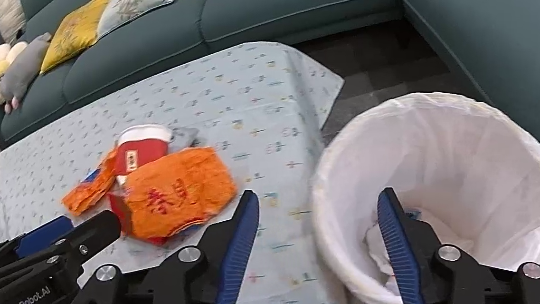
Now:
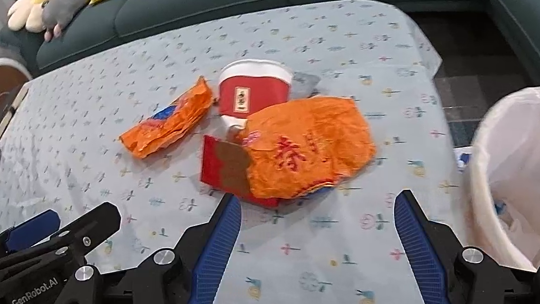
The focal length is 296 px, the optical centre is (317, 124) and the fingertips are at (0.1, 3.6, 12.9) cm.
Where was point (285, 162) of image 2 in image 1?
[155, 209]
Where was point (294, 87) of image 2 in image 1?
[174, 142]
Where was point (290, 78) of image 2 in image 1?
[169, 136]
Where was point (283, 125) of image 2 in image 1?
[153, 179]
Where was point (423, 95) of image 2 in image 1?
[285, 129]
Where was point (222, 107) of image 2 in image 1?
[118, 169]
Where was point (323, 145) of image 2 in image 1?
[192, 190]
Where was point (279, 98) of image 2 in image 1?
[158, 155]
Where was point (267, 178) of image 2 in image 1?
[143, 222]
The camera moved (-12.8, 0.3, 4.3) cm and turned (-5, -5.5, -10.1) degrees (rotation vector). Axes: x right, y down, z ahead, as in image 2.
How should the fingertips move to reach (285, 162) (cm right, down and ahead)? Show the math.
Same point in image 1: (155, 209)
Lens distortion: too large to triangulate
Estimated depth ≈ 24.7 cm
Right of the camera = (x − centre x) × depth ÷ focal length = (285 − 317) × 24.7 ÷ 296 = -2.7 cm
Down from the camera = (y − centre y) × depth ÷ focal length = (162 − 124) × 24.7 ÷ 296 = 3.2 cm
Offset = (right, down, depth) − fingertips = (-2.7, 3.2, 24.7) − (0.1, 3.6, 12.9) = (-2.8, -0.4, 11.8) cm
Is that point where the fingertips would close? no
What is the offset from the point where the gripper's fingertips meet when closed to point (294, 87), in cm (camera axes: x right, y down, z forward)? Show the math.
Same point in image 1: (174, 142)
Lens distortion: too large to triangulate
Estimated depth ≈ 34.9 cm
Right of the camera = (x − centre x) × depth ÷ focal length = (294 − 317) × 34.9 ÷ 296 = -2.7 cm
Down from the camera = (y − centre y) × depth ÷ focal length = (87 − 124) × 34.9 ÷ 296 = -4.4 cm
Offset = (right, down, depth) − fingertips = (-2.7, -4.4, 34.9) − (0.1, 3.6, 12.9) = (-2.8, -8.0, 22.0) cm
Is that point where the fingertips would close? no
